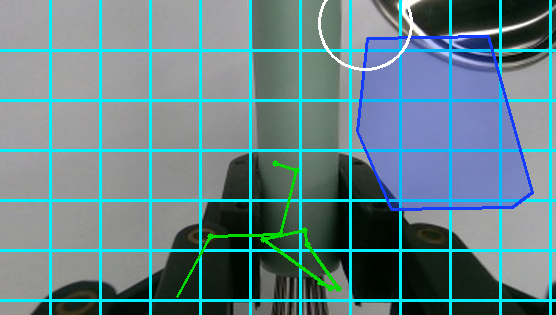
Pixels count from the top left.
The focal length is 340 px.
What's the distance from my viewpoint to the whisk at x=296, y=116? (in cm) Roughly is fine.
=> About 8 cm.
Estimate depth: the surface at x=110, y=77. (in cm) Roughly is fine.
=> About 17 cm.
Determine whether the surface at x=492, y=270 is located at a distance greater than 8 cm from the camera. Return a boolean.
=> True
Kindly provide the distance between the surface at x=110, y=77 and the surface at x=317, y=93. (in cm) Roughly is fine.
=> About 13 cm.
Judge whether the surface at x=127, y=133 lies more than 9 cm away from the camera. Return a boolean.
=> True
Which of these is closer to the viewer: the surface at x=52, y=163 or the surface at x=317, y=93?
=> The surface at x=317, y=93.
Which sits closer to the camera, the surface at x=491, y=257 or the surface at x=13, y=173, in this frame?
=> The surface at x=13, y=173.
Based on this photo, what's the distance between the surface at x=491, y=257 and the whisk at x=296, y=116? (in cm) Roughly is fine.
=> About 15 cm.
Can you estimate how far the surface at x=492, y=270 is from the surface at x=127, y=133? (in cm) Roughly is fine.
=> About 19 cm.
